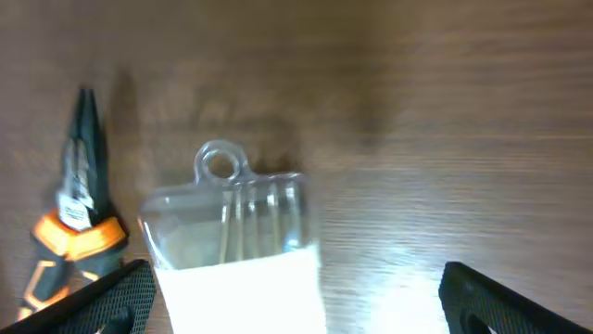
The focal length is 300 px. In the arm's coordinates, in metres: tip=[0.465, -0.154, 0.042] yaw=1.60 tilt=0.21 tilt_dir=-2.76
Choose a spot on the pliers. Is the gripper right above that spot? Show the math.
Pliers: pixel (79, 237)
Going straight down, the gripper lands at: (297, 242)
Gap right in the picture ≈ -0.103 m
Gap up in the picture ≈ -0.009 m
Picture right, in the arm's axes = (cos(yaw), sin(yaw)) = (cos(1.60), sin(1.60)) = (-0.029, 1.000)
Picture up, in the arm's axes = (-sin(yaw), cos(yaw)) = (-1.000, -0.029)
Move = gap right × picture right + gap up × picture up = -0.103 × (-0.029, 1.000) + (-0.009) × (-1.000, -0.029) = (0.012, -0.103) m
Target = tip + move = (0.465, -0.154) + (0.012, -0.103) = (0.477, -0.257) m
Distance to move = √(0.012² + (-0.103)²) = 0.104 m
Lined up (within 0.02 m)? 0.104 ≥ 0.02, so no
